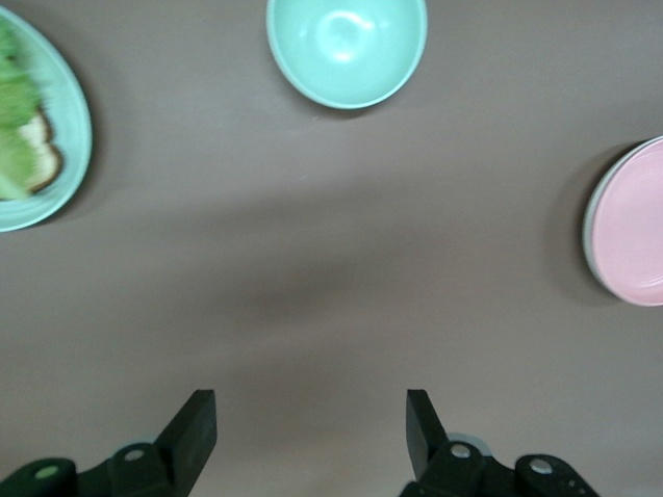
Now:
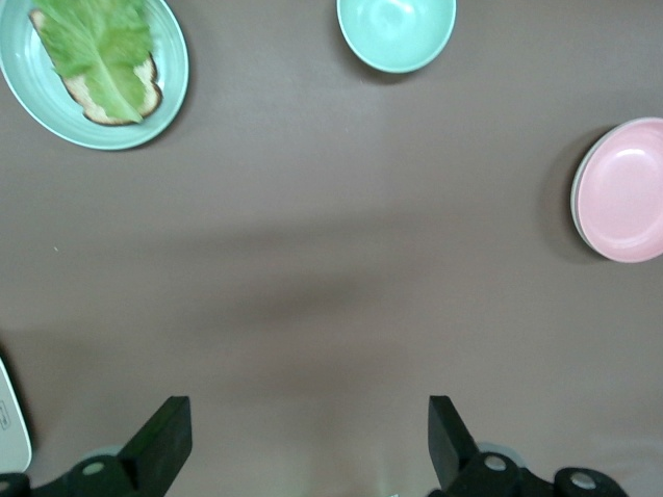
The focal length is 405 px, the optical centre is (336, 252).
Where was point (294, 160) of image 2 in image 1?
[241, 220]
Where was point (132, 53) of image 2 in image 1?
[13, 109]
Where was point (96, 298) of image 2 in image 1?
[16, 403]
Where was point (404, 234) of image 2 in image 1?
[385, 294]
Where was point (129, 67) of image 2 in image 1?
[9, 128]
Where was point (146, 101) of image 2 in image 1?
[39, 168]
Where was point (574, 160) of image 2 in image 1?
[588, 185]
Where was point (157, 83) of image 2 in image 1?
[54, 143]
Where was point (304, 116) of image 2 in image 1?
[248, 166]
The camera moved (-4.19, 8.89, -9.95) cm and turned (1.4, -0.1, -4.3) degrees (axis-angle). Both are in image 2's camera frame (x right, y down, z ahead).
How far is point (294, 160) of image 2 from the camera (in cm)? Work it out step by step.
Same point in image 1: (241, 220)
Lens distortion: small
Without the rotation = (241, 220) rotated by (-1.4, 0.1, 4.3) degrees = (244, 223)
Parallax in y = 223 - 160 = 63 px
Pixels from centre = 223 - 252 = -29 px
Depth = (focal length * move down - pixels from centre * move ahead) / parallax = (405 * 8.89 - (-29) * (-9.95)) / 63 = (3600.45 - 288.55) / 63 = 3311.9 / 63 = 52.6 cm
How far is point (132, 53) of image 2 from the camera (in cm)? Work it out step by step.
Same point in image 1: (13, 109)
Lens distortion: small
Without the rotation = (13, 109) rotated by (-1.4, 0.1, 4.3) degrees = (28, 97)
Parallax in x = 28 - 132 = -104 px
Pixels from centre = 28 - 336 = -308 px
Depth = (focal length * move right - pixels from centre * move ahead) / parallax = (405 * (-4.19) - (-308) * (-9.95)) / (-104) = (-1696.95 - 3064.6) / (-104) = -4761.55 / (-104) = 45.8 cm
